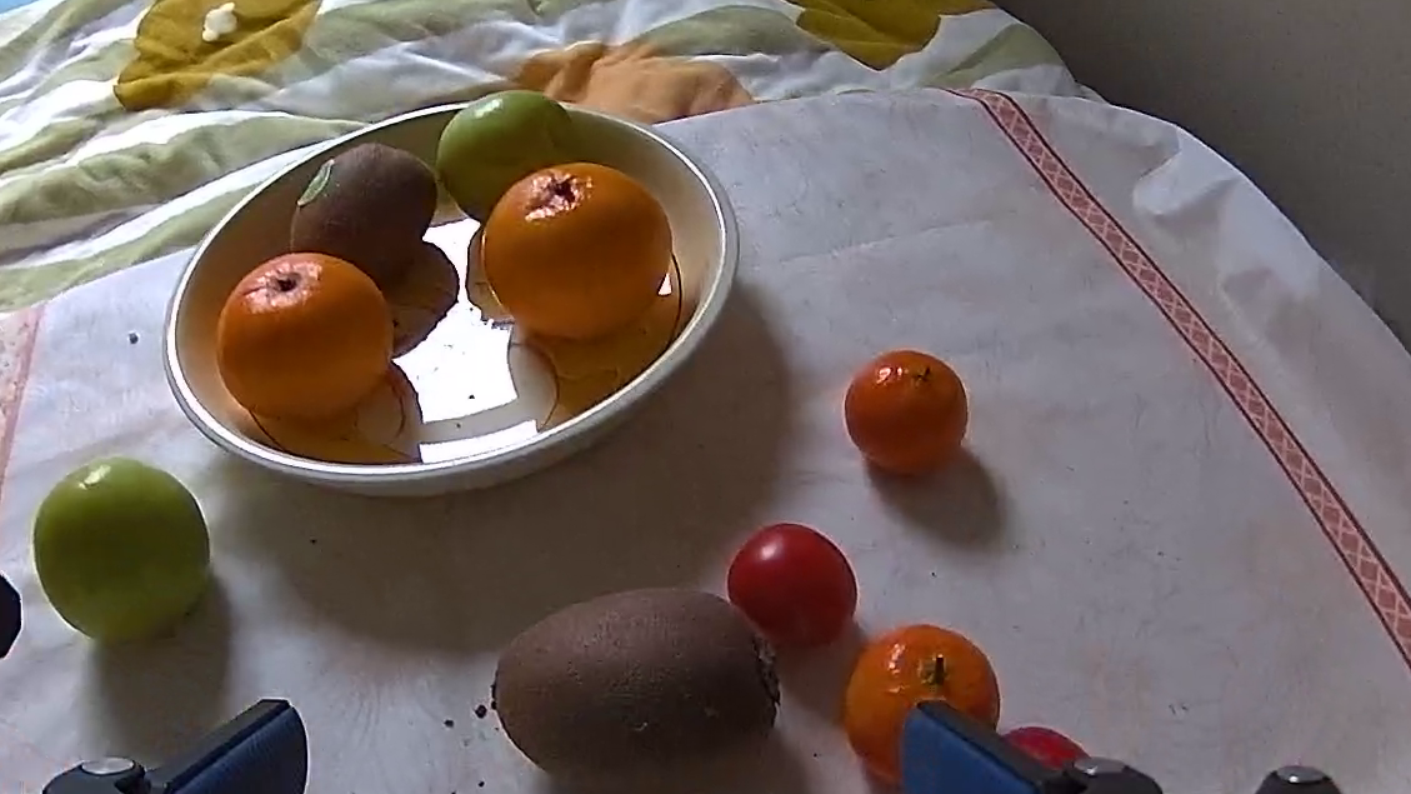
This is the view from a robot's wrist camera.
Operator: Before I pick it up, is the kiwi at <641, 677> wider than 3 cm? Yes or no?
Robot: Yes
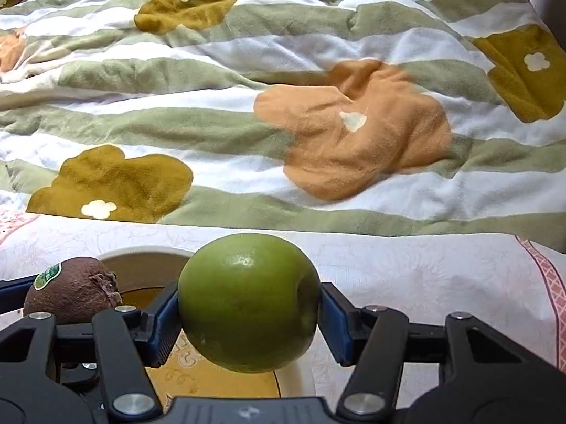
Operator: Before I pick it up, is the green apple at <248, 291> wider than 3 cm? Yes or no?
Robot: Yes
